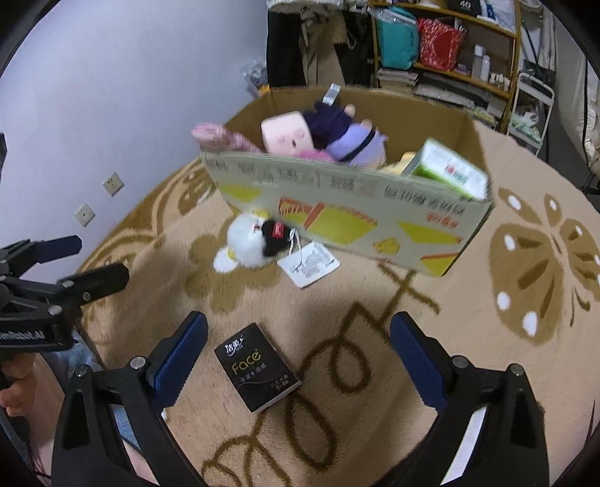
> Find the distance between pixel (170, 356) and the green carton seen at (448, 172). Give it in millimeters. A rough figure will do. Tell me briefly. (Use NOT_FOUND if it's out of view.)
Close to 170 millimeters.
> Where in the image do you see a purple doll, and how far from the camera (in millimeters)? (Use NOT_FOUND if it's out of view.)
(356, 144), 227 millimeters
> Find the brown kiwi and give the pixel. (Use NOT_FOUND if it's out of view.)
NOT_FOUND
> Depth-wise, pixel (175, 168) or pixel (231, 180): which comes first? Tell me briefly.
Pixel (231, 180) is the nearer one.
> how far the black tissue pack seen at (258, 367) from pixel (153, 226)
Give it in millimeters. A rough figure will do. Tell me briefly. (Use NOT_FOUND if it's out of view.)
It's about 288 millimeters.
> Compare the depth of the paper tag seen at (308, 264) and pixel (336, 438). Which is farther? Tell me briefly. (Use NOT_FOUND if it's out of view.)
That's the paper tag seen at (308, 264).
> Looking at this photo, what's the depth of pixel (269, 134) in millimeters? A rough figure will do. Tell me briefly.
That's 235 millimeters.
